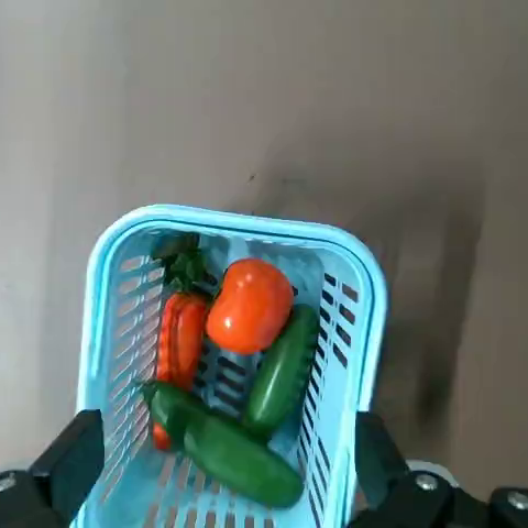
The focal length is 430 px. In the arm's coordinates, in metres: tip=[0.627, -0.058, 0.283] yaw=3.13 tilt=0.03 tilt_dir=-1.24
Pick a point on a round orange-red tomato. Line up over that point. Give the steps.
Round orange-red tomato: pixel (249, 307)
Going straight down, the gripper lands at: (248, 308)
Gap right in the picture ≈ 0.000 m
Gap up in the picture ≈ 0.001 m
Picture right, in the arm's axes = (cos(yaw), sin(yaw)) = (cos(3.13), sin(3.13)) = (-1.000, 0.012)
Picture up, in the arm's axes = (-sin(yaw), cos(yaw)) = (-0.012, -1.000)
Move = gap right · picture right + gap up · picture up = 0.000 · (-1.000, 0.012) + 0.001 · (-0.012, -1.000) = (0.000, -0.001) m
Goal = tip + move = (0.627, -0.058) + (0.000, -0.001) = (0.627, -0.059) m
Distance to move = √(0.000² + (-0.001)²) = 0.001 m
Already lined up (within 0.02 m)? 0.001 < 0.02, so yes
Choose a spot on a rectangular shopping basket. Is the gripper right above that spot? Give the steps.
Rectangular shopping basket: pixel (231, 220)
Going straight down, the gripper lands at: (248, 308)
Gap right in the picture ≈ -0.009 m
Gap up in the picture ≈ 0.073 m
Picture right, in the arm's axes = (cos(yaw), sin(yaw)) = (cos(3.13), sin(3.13)) = (-1.000, 0.012)
Picture up, in the arm's axes = (-sin(yaw), cos(yaw)) = (-0.012, -1.000)
Move = gap right · picture right + gap up · picture up = -0.009 · (-1.000, 0.012) + 0.073 · (-0.012, -1.000) = (0.008, -0.073) m
Goal = tip + move = (0.627, -0.058) + (0.008, -0.073) = (0.635, -0.131) m
Distance to move = √(0.008² + (-0.073)²) = 0.073 m
Lined up (within 0.02 m)? 0.073 ≥ 0.02, so no
